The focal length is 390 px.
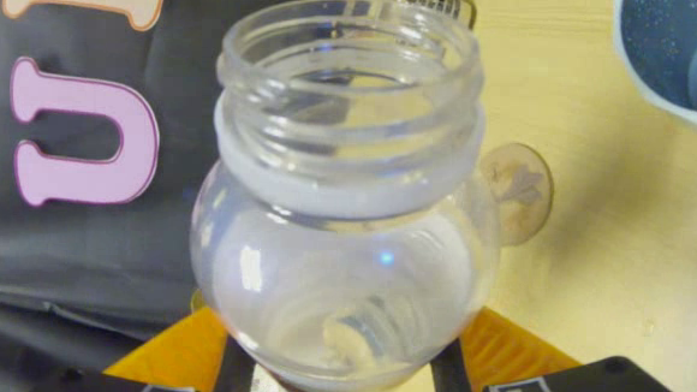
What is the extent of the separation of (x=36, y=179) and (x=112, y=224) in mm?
187

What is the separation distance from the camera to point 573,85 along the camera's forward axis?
9.09 inches

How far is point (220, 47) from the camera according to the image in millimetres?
599

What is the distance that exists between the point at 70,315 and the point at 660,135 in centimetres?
104.6

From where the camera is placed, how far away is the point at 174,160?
2.183 ft

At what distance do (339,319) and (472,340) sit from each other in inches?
2.00

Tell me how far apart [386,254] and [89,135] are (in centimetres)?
70.3

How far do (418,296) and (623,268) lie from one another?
0.611 feet

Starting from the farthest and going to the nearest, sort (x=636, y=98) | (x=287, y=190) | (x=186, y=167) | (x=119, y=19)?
1. (x=186, y=167)
2. (x=119, y=19)
3. (x=636, y=98)
4. (x=287, y=190)

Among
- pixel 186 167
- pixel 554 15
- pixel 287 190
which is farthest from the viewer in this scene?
pixel 186 167

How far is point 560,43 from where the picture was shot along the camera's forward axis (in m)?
0.238

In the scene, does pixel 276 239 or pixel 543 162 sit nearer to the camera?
pixel 276 239

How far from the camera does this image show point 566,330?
22.2 centimetres

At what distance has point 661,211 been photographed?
17.4 cm

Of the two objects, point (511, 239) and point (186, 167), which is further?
point (186, 167)

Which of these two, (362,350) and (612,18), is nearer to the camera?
(362,350)

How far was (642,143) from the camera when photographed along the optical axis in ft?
0.611

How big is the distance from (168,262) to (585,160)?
768 mm

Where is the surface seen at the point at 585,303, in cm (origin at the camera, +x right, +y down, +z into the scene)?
(15.0, 8.6, 21.3)

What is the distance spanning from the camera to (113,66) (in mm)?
549

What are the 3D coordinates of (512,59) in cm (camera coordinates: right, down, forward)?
(13.4, -12.2, 28.1)

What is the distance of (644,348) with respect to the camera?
0.550 feet

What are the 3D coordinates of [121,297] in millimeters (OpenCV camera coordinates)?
(-498, 280, 755)
